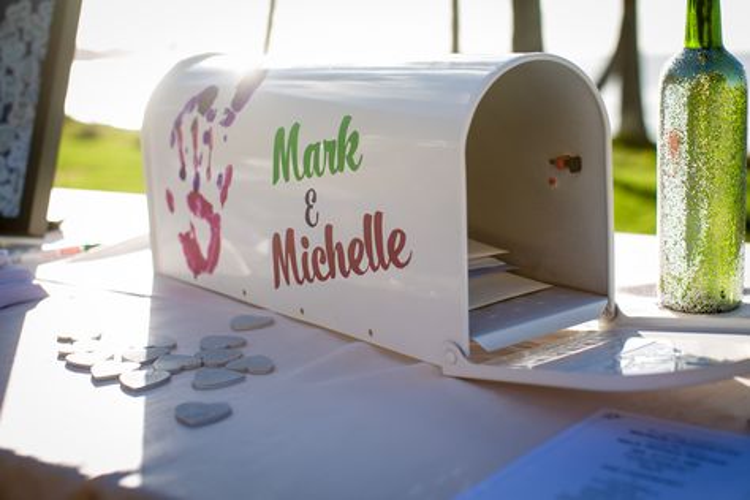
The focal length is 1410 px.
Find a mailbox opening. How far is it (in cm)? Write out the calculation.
Pixel: (541, 196)
Edge pixels: (538, 60), (541, 333)
Apparent span = √((541 − 538)² + (333 − 60)²) = 273 px
True span ≈ 20.5 cm
Depth = focal length × true span ÷ apparent span = 1410 × 20.5 ÷ 273 = 105.9 cm
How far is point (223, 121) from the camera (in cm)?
115.0
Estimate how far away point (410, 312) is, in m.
0.99
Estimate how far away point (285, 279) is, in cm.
109.9
